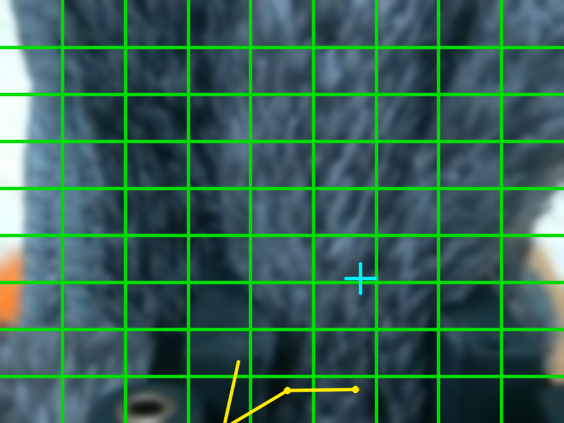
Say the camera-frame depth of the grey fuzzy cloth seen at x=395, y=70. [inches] 2.7 in.
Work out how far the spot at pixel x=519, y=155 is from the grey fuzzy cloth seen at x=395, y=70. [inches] 0.6 in.
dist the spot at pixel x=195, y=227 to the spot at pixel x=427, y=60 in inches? 1.3 in.
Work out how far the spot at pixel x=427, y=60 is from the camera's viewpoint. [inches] 2.7 in.
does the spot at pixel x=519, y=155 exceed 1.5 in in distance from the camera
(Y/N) Y.
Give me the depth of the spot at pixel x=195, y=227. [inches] 3.4 in.
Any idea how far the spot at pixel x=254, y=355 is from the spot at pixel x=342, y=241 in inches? 0.6 in.
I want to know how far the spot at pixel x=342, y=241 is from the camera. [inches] 2.9 in.
